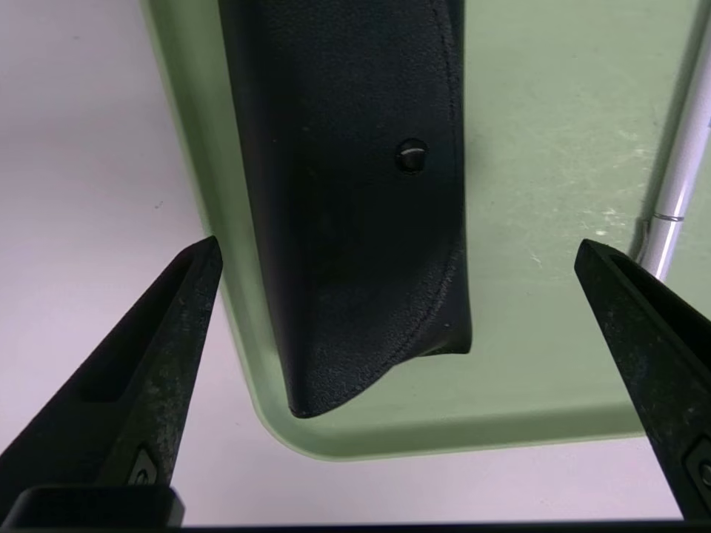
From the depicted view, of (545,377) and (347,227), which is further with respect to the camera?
(545,377)

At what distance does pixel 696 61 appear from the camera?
0.498ft

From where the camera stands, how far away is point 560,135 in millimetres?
163

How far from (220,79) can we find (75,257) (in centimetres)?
9.5

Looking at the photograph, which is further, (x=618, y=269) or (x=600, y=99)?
(x=600, y=99)

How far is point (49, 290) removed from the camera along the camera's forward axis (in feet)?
0.654

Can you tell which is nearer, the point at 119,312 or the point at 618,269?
the point at 618,269

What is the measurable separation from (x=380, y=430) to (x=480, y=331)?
0.211 feet

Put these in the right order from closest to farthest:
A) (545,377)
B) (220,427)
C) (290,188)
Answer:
(290,188) → (545,377) → (220,427)

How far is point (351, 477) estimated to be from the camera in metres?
0.225

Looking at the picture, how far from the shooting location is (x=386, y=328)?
0.156 m

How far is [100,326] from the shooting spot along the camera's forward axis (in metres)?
0.204

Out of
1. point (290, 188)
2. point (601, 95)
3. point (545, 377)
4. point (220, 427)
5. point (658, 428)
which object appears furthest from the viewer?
point (220, 427)

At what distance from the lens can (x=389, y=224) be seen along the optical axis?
14.2cm

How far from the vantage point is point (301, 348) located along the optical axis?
0.155 meters

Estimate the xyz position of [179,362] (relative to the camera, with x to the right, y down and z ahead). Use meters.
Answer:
(-0.034, 0.019, 0.093)

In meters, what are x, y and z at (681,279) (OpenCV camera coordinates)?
(0.124, 0.005, 0.178)

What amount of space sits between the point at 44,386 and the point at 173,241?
10.0 cm

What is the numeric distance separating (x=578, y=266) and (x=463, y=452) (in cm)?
12.7

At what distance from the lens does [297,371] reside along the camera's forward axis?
0.160m

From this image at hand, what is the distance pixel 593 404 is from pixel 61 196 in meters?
0.231

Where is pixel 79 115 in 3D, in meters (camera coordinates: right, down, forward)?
(-0.099, -0.054, 0.173)

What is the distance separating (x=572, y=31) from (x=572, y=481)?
0.624 feet
